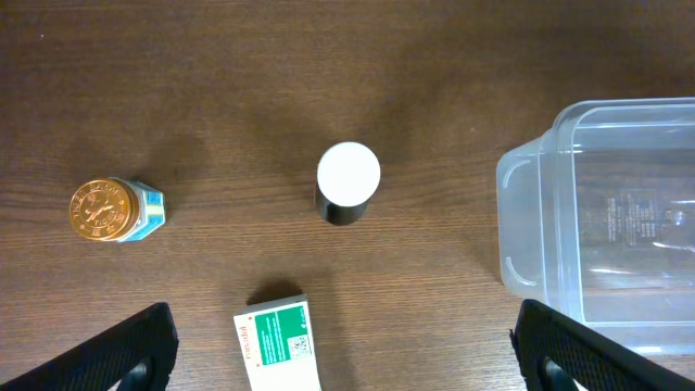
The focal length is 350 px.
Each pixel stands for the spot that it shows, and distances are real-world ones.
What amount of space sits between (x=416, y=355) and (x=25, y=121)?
35.1cm

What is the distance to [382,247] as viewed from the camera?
0.274 meters

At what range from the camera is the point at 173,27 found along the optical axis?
0.917 feet

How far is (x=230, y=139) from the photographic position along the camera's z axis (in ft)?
0.902

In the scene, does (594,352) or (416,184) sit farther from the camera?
(416,184)

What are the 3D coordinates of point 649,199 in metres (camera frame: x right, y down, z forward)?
(0.246, 0.002, 0.284)

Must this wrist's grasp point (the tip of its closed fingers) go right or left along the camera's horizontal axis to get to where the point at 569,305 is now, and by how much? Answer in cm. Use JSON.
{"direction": "right", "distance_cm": 11.5}

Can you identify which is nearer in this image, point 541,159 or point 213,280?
point 541,159

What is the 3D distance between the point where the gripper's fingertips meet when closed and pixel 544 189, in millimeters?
162

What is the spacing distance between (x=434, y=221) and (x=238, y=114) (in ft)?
0.576

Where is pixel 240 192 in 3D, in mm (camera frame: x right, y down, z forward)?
(-83, -3, 272)

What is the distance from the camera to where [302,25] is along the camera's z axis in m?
0.284

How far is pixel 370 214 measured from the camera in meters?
0.275

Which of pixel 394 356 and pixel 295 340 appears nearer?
pixel 295 340

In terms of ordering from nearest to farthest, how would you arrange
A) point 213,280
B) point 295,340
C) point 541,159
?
point 541,159 → point 295,340 → point 213,280

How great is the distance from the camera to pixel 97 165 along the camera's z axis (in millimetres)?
270

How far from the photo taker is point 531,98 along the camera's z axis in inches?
11.30

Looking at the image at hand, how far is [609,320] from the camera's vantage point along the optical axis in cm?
27.6

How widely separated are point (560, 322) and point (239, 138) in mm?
249

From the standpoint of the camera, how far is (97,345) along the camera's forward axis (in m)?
0.069

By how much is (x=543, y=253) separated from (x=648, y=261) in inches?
5.88

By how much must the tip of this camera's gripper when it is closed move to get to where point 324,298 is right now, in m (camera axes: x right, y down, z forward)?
(-0.017, 0.044, 0.174)

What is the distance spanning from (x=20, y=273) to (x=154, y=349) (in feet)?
0.875

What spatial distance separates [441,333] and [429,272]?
0.158 ft

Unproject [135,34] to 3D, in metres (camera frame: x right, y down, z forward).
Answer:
(-0.170, -0.129, 0.278)

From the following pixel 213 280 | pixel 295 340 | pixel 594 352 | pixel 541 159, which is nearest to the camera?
pixel 594 352

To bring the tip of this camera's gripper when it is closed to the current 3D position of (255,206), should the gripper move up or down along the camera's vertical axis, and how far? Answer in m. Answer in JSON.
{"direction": "up", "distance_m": 0.026}
